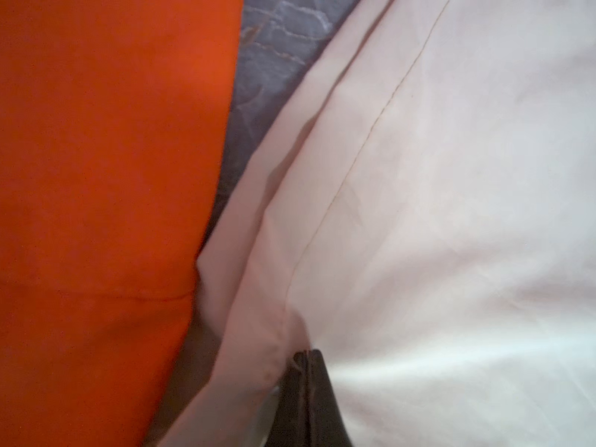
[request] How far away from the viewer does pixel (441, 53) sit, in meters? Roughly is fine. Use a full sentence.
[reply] Measured from the camera, pixel (441, 53) is 0.11m away.
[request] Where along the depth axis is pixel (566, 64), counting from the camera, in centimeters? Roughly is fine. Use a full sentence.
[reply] The estimated depth of pixel (566, 64) from the camera is 13cm.
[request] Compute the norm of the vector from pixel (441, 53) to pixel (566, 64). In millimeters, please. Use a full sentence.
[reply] The direct distance between pixel (441, 53) and pixel (566, 64) works out to 83mm.
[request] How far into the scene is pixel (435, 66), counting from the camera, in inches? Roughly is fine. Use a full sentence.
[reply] Looking through the camera, pixel (435, 66) is about 4in away.
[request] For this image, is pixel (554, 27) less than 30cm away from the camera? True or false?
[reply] True
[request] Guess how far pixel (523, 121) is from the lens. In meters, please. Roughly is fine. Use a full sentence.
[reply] Pixel (523, 121) sits 0.12m from the camera.
